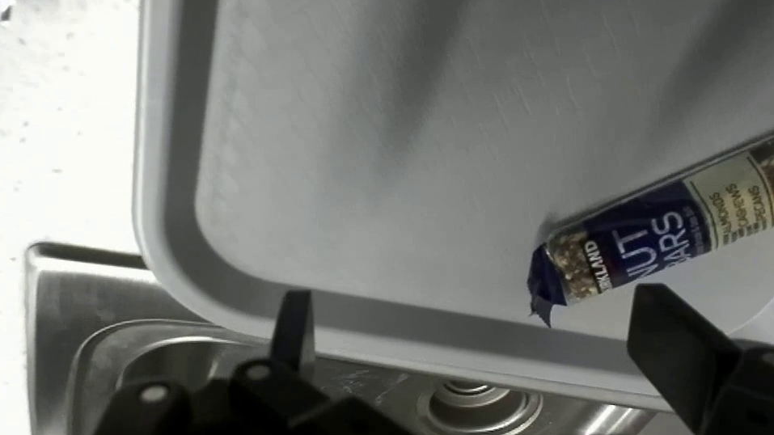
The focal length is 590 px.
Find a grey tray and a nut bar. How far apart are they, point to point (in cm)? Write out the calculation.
Grey tray: at (364, 137), depth ~ 21.7 cm
Nut bar: at (687, 214), depth ~ 22.3 cm
Offset in the image plane ~ 12.5 cm
Depth offset = 22.3 - 21.7 = 0.6 cm
Distance = sqrt(offset in the image plane**2 + depth offset**2) = sqrt(12.5**2 + 0.6**2) = 12.5 cm
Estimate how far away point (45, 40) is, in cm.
19.3
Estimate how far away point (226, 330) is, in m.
0.278
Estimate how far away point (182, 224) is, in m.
0.229
